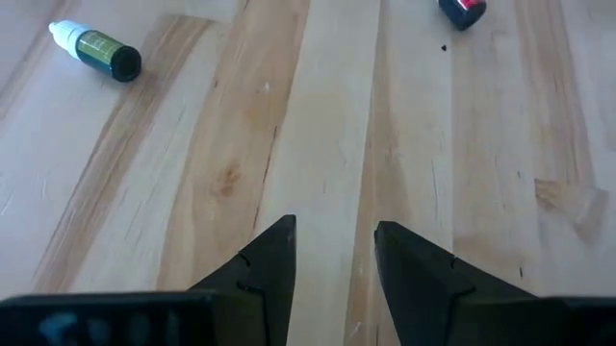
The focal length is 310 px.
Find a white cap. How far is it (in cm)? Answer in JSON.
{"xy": [67, 30], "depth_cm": 16.5}
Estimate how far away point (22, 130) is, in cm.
15.8
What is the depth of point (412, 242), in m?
0.084
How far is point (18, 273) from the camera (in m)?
0.137
